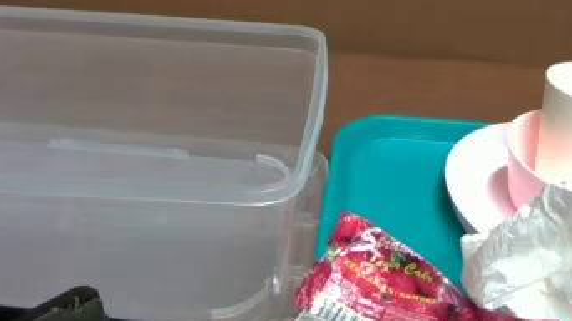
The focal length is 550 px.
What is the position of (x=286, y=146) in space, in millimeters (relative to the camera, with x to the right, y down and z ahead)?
(2, -11, 411)

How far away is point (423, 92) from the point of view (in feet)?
1.704

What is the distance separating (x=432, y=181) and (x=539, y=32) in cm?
27.9

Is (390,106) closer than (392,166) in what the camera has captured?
No

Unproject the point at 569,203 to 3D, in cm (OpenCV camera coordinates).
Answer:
(12.0, 1.9, 21.6)

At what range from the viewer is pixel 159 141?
0.430 m

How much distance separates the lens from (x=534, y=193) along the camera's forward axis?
1.061ft

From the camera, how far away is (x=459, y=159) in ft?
1.279

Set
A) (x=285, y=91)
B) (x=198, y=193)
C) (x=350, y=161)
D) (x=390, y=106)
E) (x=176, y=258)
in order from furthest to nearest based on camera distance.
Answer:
(x=390, y=106), (x=350, y=161), (x=285, y=91), (x=176, y=258), (x=198, y=193)

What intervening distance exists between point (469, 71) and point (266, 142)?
271 millimetres

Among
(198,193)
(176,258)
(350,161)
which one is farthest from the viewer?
(350,161)

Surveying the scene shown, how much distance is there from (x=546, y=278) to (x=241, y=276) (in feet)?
0.472

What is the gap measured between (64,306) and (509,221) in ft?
0.645

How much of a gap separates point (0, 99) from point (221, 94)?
0.167 metres

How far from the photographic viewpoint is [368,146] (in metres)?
0.435

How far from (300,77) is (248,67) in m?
0.036

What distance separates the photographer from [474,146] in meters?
0.404

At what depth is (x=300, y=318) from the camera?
0.921ft

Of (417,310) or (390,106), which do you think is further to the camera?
(390,106)

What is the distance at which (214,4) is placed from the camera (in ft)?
2.007

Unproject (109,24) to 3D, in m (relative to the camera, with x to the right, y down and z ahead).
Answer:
(-0.117, -0.092, 0.381)

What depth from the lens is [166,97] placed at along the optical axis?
408mm
